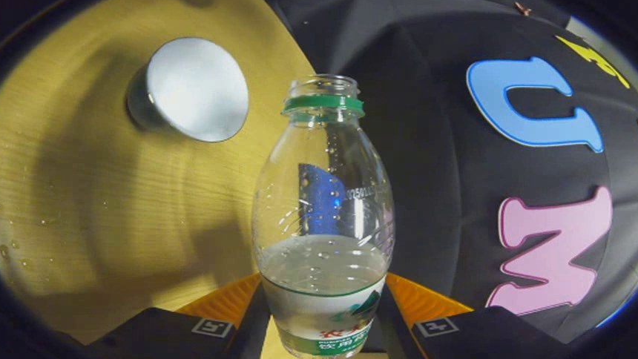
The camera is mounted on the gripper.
The spot at pixel [428, 75] to the spot at pixel [311, 122], how far?
[A] 23.9 cm
[B] 43.4 cm
=> B
is the camera less than 20 cm away from the spot at pixel [478, 290]
[A] No
[B] Yes
=> A
Quick one: the spot at pixel [325, 213] nearer the lens than the spot at pixel [506, 279]?
[A] Yes
[B] No
=> A
What is the distance between the camera and the spot at pixel [389, 225]?
[A] 14.6 cm
[B] 9.7 cm
=> B
When you look at this picture and think about how far things are from the camera, which would you say is nearer, the spot at pixel [311, 122] or the spot at pixel [434, 286]?
[A] the spot at pixel [434, 286]
[B] the spot at pixel [311, 122]
=> B
